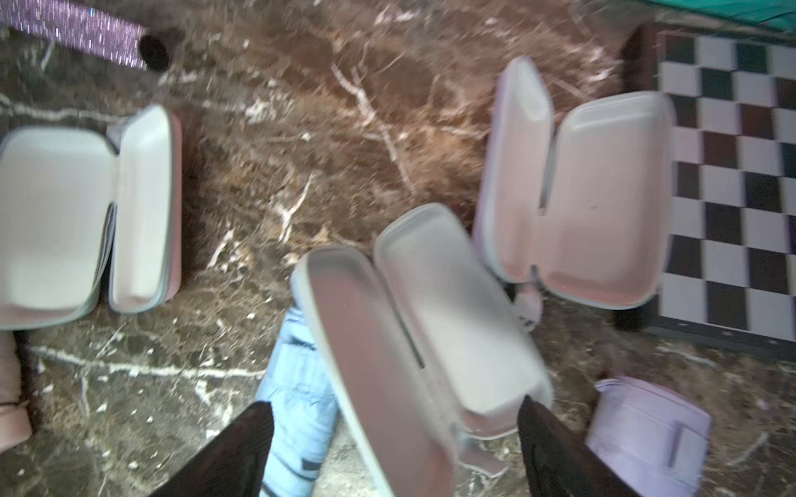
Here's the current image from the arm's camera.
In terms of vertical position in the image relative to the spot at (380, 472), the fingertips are further up.
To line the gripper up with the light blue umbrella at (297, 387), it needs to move 0.074 metres to the left.
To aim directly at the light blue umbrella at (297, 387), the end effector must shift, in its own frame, down.
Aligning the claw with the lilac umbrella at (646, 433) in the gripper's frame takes 0.177 metres to the right and 0.105 metres down.
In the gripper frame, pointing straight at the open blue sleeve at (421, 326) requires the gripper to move down.
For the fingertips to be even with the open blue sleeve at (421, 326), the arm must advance 0.126 metres.
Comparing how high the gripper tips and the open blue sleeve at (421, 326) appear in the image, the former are lower.
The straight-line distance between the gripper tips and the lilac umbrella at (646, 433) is 0.215 metres.
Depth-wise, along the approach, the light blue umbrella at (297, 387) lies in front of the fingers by 0.082 metres.
